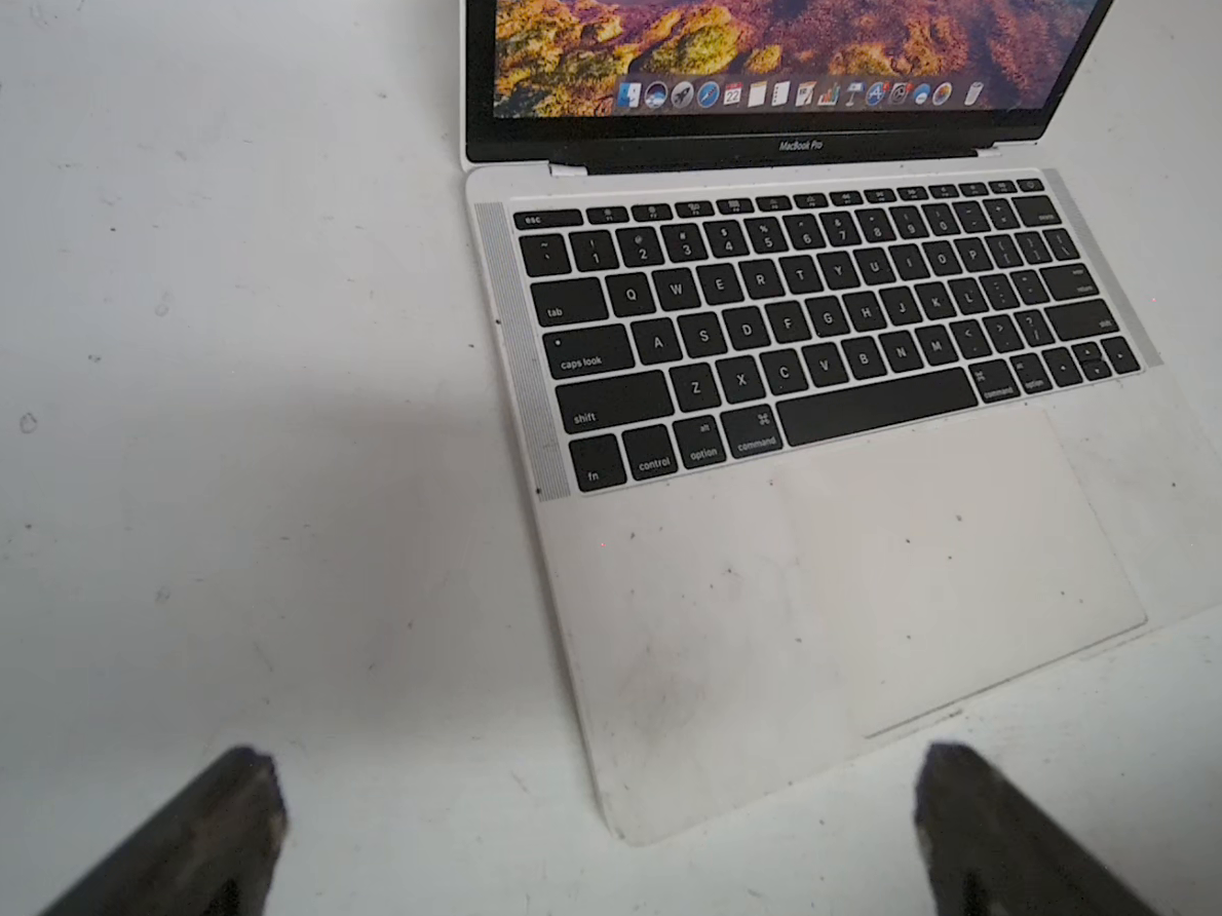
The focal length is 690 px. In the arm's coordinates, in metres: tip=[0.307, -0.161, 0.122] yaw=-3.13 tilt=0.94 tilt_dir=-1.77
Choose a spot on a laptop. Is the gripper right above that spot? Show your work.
Laptop: pixel (836, 385)
Going straight down, the gripper lands at: (488, 755)
Error right in the image ≈ 0.126 m
Error up in the image ≈ 0.121 m
Image right, in the arm's axes = (cos(yaw), sin(yaw)) = (cos(-3.13), sin(-3.13)) = (-1.000, -0.012)
Image up, in the arm's axes = (-sin(yaw), cos(yaw)) = (0.012, -1.000)
Move = error right * image right + error up * image up = 0.126 * (-1.000, -0.012) + 0.121 * (0.012, -1.000) = (-0.125, -0.123) m
Goal = tip + move = (0.307, -0.161) + (-0.125, -0.123) = (0.182, -0.284) m
Length of the move = sqrt((-0.125)^2 + (-0.123)^2) = 0.175 m
Lined up (within 0.02 m)? 0.175 >= 0.02, so no
